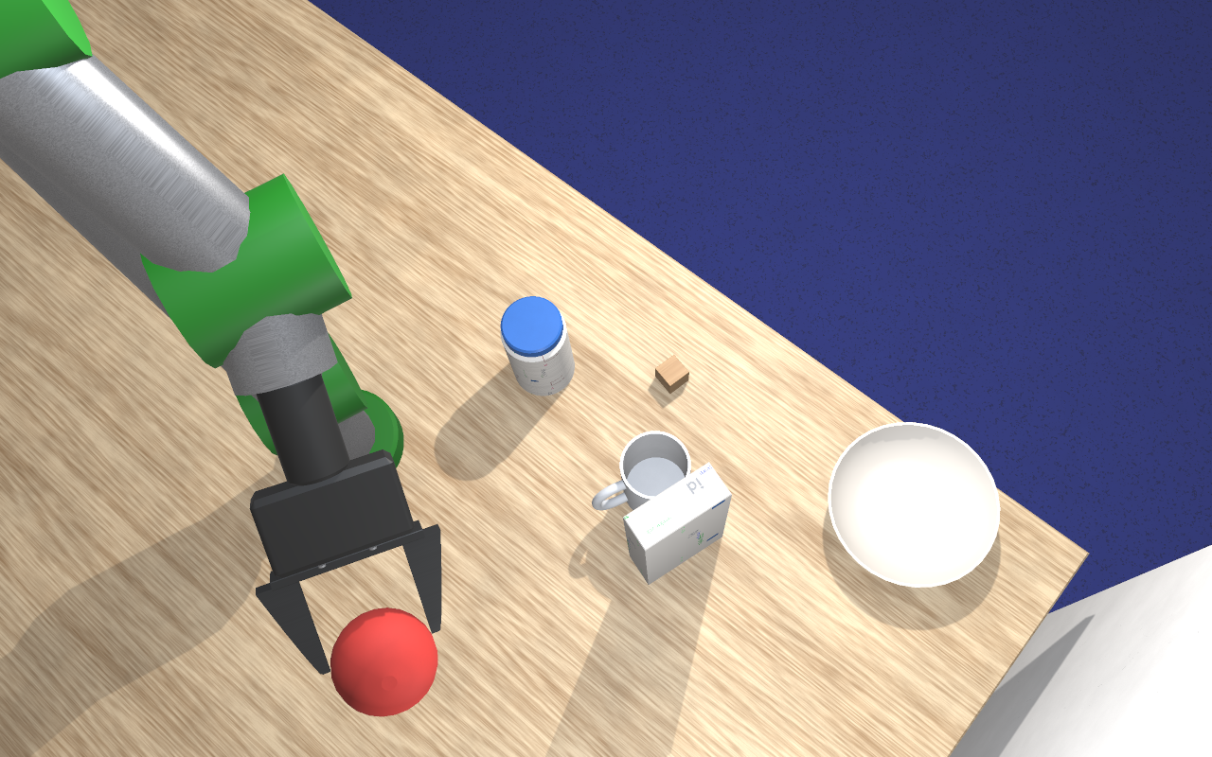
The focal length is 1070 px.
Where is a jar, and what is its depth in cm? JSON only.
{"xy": [538, 345], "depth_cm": 106.2}
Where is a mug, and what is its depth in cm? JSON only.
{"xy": [646, 470], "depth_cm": 114.0}
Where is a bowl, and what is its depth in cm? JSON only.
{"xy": [914, 504], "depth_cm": 111.2}
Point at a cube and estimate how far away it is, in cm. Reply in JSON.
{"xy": [671, 374], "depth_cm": 115.3}
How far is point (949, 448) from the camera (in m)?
1.109
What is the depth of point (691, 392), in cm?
117.3
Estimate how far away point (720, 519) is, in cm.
101.6
